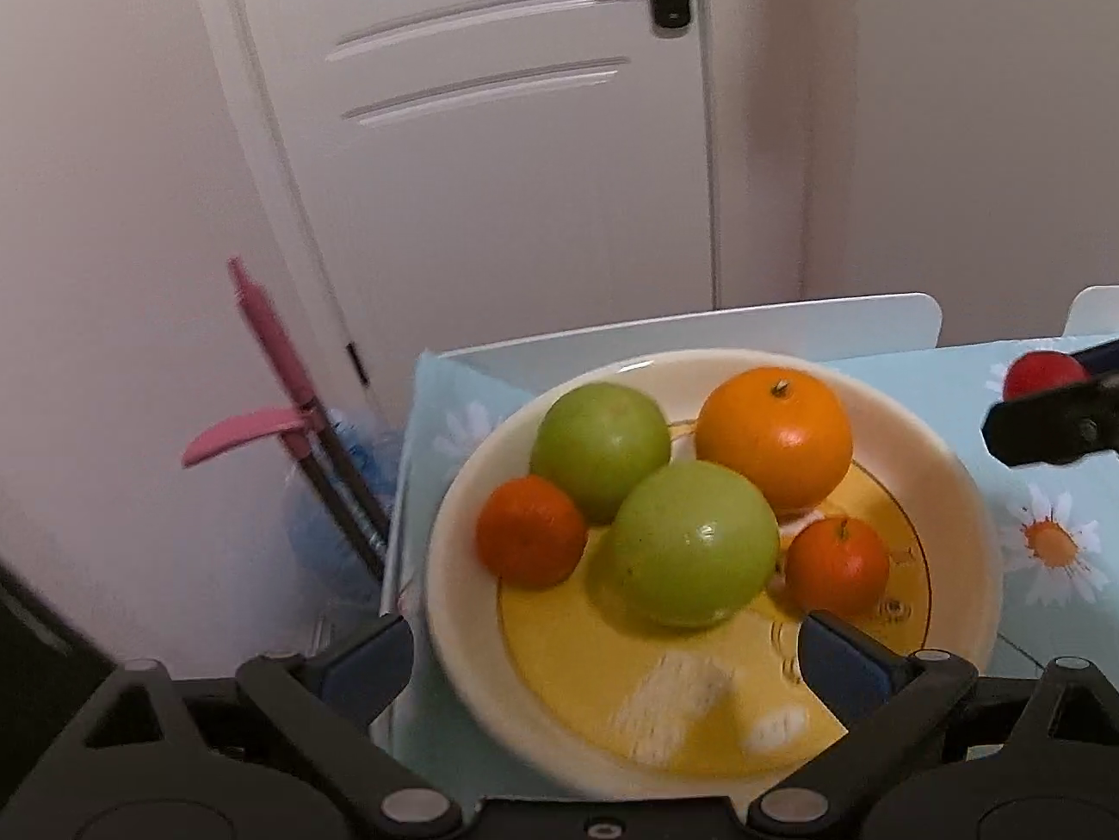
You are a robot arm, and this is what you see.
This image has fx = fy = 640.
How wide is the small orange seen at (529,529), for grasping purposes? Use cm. approx. 3.9 centimetres
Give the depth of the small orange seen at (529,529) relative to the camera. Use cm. approx. 22.5 centimetres
